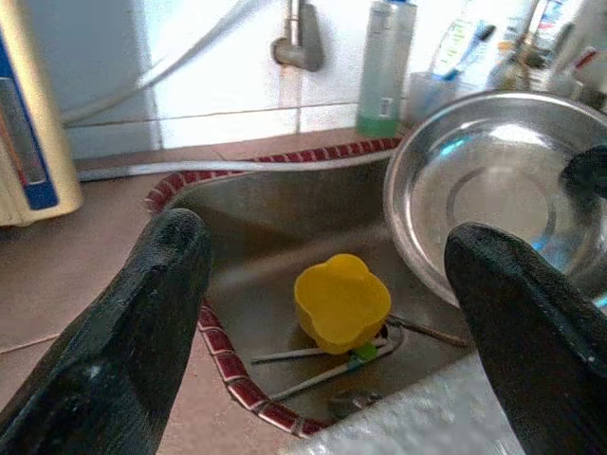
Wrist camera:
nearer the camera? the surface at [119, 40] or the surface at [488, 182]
The surface at [488, 182].

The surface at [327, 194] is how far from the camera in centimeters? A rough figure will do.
Around 49 centimeters.

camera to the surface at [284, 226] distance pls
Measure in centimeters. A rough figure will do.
Around 47 centimeters.

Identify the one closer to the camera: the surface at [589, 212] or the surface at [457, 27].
The surface at [589, 212].

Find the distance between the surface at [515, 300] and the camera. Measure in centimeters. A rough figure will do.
Around 7 centimeters.

